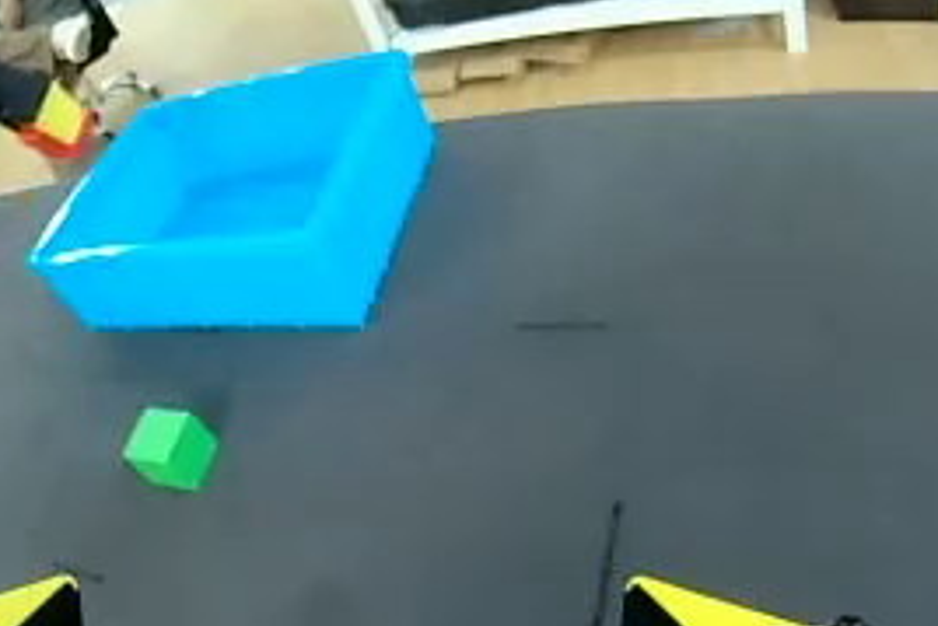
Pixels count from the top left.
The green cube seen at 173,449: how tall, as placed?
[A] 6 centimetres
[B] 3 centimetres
[B]
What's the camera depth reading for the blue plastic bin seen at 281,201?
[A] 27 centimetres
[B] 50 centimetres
[B]
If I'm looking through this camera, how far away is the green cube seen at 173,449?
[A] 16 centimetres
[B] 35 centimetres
[B]
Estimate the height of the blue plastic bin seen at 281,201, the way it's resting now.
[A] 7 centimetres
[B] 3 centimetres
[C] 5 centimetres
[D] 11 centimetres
[A]
